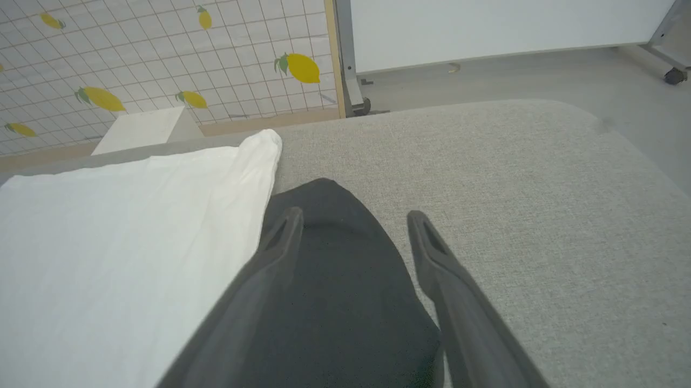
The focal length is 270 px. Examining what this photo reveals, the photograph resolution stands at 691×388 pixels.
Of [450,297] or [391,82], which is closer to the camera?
[450,297]

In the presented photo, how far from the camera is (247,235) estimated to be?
0.211 metres

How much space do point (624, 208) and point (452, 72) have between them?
0.934 metres

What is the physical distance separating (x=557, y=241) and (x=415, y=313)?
0.126 meters

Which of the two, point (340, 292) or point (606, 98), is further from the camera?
point (606, 98)

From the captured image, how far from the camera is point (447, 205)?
21.8cm

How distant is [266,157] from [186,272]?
0.405 ft

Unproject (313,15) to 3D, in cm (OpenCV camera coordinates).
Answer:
(-7.3, -42.7, 62.7)

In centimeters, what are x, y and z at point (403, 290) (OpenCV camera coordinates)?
(3.9, 6.3, 17.3)

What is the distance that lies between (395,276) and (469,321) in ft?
0.394

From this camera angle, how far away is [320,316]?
0.541 ft

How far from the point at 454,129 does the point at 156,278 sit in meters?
0.306

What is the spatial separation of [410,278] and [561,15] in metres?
1.119

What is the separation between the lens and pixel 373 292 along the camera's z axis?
174 mm

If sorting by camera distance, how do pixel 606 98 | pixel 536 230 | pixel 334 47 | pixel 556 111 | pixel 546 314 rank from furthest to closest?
1. pixel 606 98
2. pixel 334 47
3. pixel 556 111
4. pixel 536 230
5. pixel 546 314

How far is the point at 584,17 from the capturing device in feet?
2.700

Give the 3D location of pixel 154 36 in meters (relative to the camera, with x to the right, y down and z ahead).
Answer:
(-0.470, -0.390, 0.634)

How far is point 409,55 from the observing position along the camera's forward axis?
2.939 ft

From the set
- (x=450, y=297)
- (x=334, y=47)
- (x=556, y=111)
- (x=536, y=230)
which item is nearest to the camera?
(x=450, y=297)

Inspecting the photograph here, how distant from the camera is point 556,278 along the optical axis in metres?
0.176

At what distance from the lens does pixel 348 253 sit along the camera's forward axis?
0.631 feet

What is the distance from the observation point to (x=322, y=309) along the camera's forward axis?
0.167m

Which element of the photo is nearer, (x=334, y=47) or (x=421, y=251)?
(x=421, y=251)
